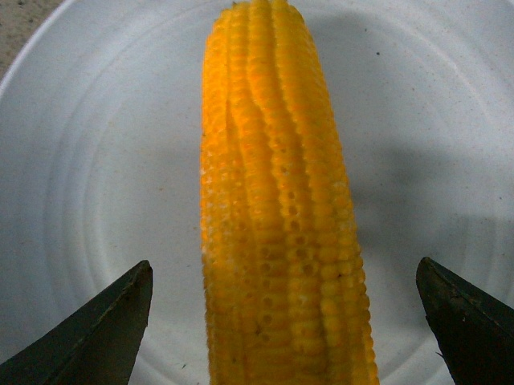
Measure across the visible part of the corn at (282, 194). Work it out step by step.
Real span ≈ 4.2 cm
Edge pixels: (200, 199), (349, 190)
Span in pixels = √((349 − 200)² + (199 − 190)²) = 149 px
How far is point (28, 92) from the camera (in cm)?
12.1
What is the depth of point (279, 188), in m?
0.080
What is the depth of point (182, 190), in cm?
12.9
